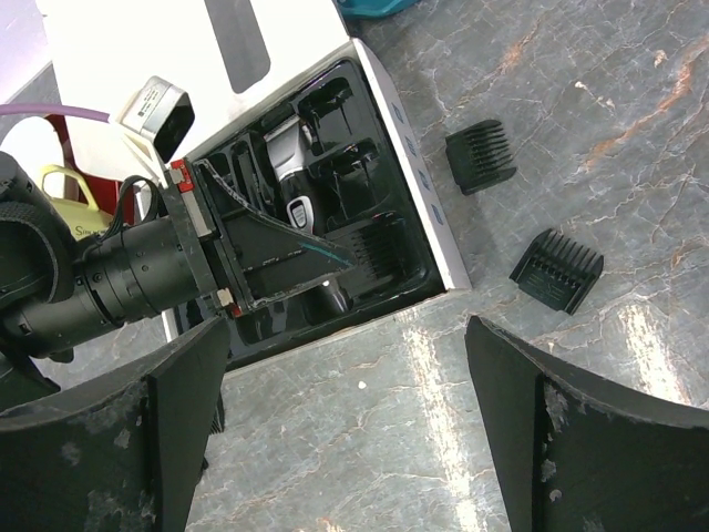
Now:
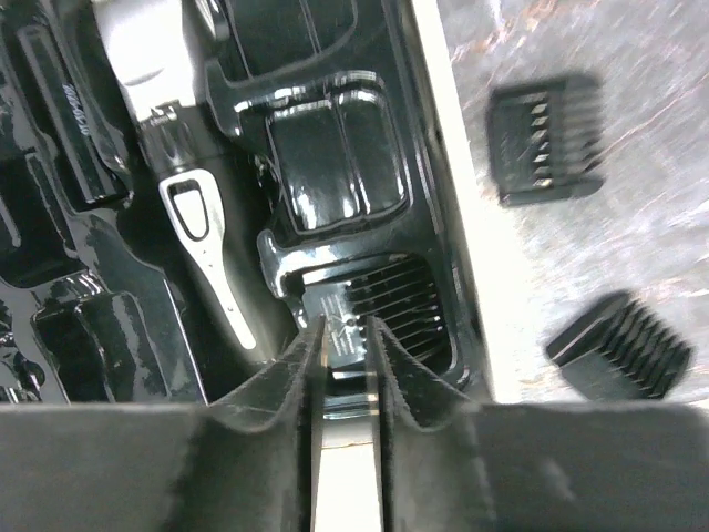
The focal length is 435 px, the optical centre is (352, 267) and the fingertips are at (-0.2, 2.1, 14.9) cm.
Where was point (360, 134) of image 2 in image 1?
[372, 171]
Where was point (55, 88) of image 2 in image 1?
[249, 175]
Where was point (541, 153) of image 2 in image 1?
[476, 161]
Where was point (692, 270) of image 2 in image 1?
[586, 208]
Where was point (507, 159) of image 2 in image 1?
[460, 169]
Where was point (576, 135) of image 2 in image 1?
[493, 148]
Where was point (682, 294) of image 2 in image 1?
[586, 223]
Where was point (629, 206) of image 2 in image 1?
[536, 180]
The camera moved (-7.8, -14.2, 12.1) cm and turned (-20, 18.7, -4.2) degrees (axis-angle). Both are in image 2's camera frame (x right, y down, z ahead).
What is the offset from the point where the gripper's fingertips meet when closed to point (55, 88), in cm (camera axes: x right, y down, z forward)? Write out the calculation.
Same point in image 1: (249, 175)
Lens distortion: small
Corrected for the turn = (249, 175) rotated by (20, -18.7, 4.2) degrees = (60, -55)
Parallax in y = -55 - 88 = -143 px
Pixels from centre = -55 - 267 = -322 px
Depth = (focal length · move down - pixels from centre · move ahead) / parallax = (435 · (-14.2) - (-322) · 12.1) / (-143) = (-6177 - (-3896.2)) / (-143) = -2280.8 / (-143) = 15.9 cm
Right of the camera ≈ -11.0 cm
Down from the camera ≈ -6.7 cm
From the fingertips = (right, down, depth) - fingertips = (-11.0, -6.7, 15.9) - (-0.2, 2.1, 14.9) = (-10.8, -8.8, 1.0) cm
Would the fingertips close on that exact spot? no
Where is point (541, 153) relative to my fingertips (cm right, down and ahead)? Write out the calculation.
Same point in image 1: (476, 161)
Lens distortion: small
Corrected for the turn = (476, 161) rotated by (20, -18.7, 4.2) degrees = (351, -9)
Parallax in x = 351 - 541 = -190 px
Pixels from centre = 351 - 352 = -1 px
Depth = (focal length · move right - pixels from centre · move ahead) / parallax = (435 · (-7.8) - (-1) · 12.1) / (-190) = (-3393 - (-12.1)) / (-190) = -3380.9 / (-190) = 17.8 cm
Right of the camera = (x - centre x) · depth / focal length = (541 - 352) · 17.8 / 435 = 7.7 cm
Down from the camera = (y - centre y) · depth / focal length = (153 - 267) · 17.8 / 435 = -4.7 cm
From the fingertips = (right, down, depth) - fingertips = (7.7, -4.7, 17.8) - (-0.2, 2.1, 14.9) = (7.9, -6.8, 2.9) cm
Would the fingertips close on that exact spot? no
